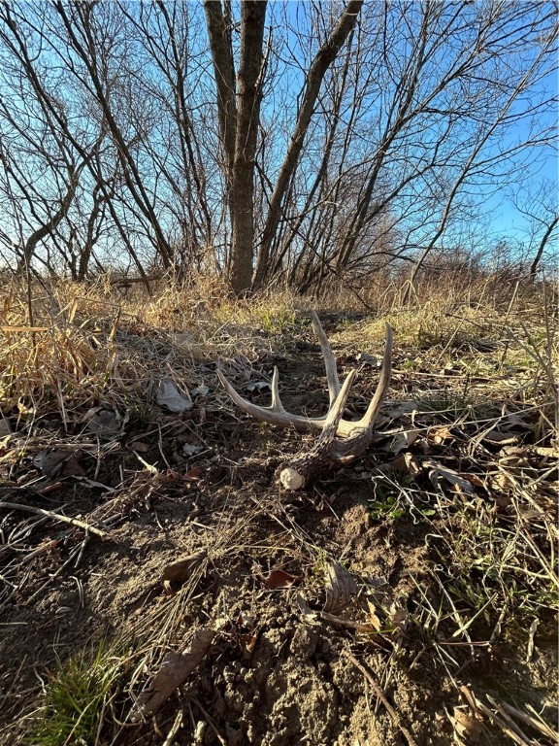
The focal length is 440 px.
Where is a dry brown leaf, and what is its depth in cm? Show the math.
Pixel: (173, 674)
Opposite edges: (132, 722), (213, 629)
Size in the image = sqrt((213 - 132)**2 + (722 - 629)**2) = 123 px
Real size ~ 14.4 cm
Distance = focal length * real size / size in the image = 440 * 14.4 / 123 = 51.5 cm
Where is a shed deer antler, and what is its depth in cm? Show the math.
Pixel: (330, 425)
Opposite edges: (279, 470), (390, 354)
Size in the image = sqrt((390 - 279)**2 + (470 - 354)**2) = 161 px
Real size ~ 27.6 cm
Distance = focal length * real size / size in the image = 440 * 27.6 / 161 = 75.4 cm
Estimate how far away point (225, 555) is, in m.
0.63
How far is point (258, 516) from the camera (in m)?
0.69
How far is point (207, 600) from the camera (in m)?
0.58
